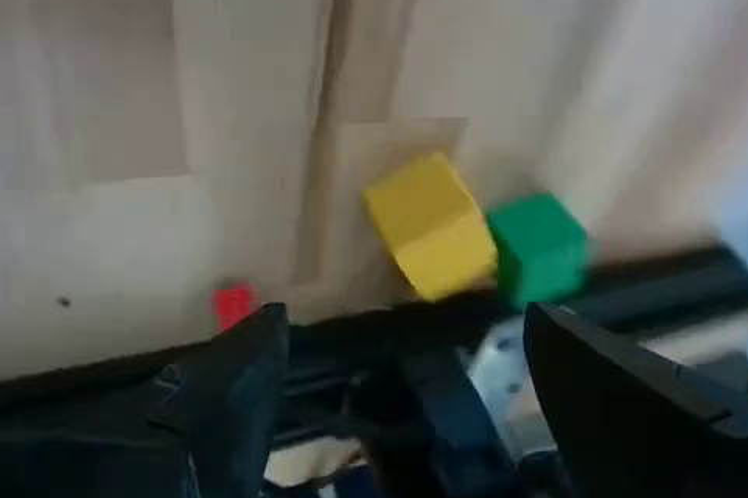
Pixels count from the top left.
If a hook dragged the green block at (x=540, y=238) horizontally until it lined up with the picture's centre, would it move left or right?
left
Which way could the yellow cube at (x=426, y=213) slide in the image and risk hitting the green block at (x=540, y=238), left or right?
right
